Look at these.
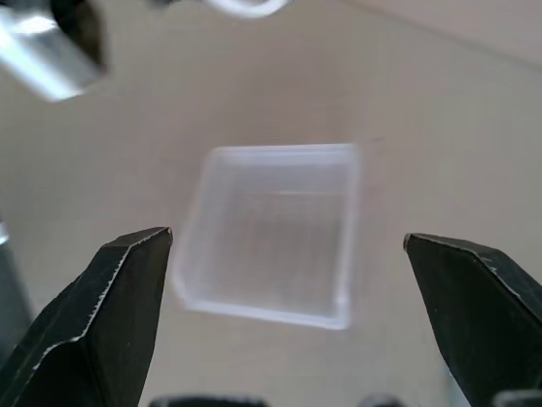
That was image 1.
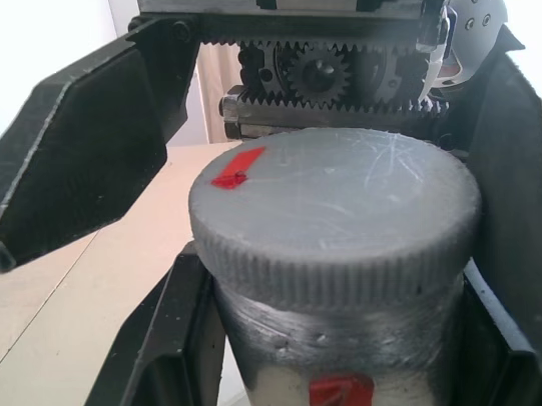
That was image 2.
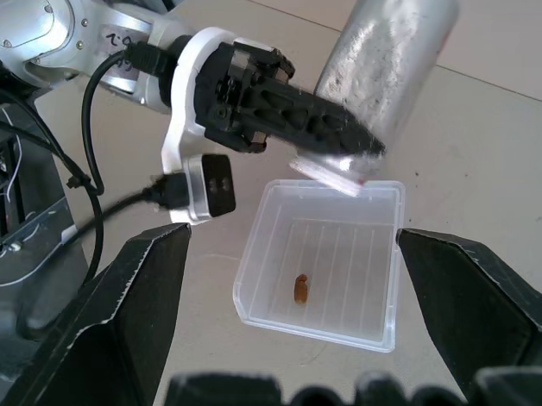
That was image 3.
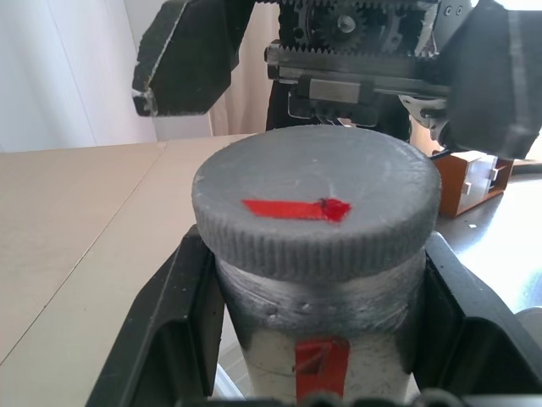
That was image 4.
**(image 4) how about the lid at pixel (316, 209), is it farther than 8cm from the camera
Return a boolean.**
false

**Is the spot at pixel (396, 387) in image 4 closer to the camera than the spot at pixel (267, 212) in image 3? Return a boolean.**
true

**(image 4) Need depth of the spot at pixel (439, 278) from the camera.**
6.6cm

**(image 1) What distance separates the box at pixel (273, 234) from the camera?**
28.8cm

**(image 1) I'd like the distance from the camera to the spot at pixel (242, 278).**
27.6cm

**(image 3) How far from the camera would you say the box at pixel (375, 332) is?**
24.1cm

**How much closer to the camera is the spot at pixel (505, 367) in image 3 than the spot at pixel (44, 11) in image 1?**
5.4cm

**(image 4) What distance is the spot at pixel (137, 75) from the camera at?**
6.7cm

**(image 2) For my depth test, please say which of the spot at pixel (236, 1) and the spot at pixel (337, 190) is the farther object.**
the spot at pixel (236, 1)

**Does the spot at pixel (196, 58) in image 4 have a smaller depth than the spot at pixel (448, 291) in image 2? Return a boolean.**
false

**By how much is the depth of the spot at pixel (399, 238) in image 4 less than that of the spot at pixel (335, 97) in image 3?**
10.7cm

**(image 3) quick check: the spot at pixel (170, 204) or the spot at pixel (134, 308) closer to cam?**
the spot at pixel (134, 308)

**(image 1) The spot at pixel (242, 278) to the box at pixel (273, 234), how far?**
3.9cm

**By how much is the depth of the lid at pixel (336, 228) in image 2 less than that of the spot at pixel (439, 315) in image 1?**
3.4cm

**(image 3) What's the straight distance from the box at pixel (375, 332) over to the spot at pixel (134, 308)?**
21.6cm

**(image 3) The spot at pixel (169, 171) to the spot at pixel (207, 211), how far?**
3.2cm

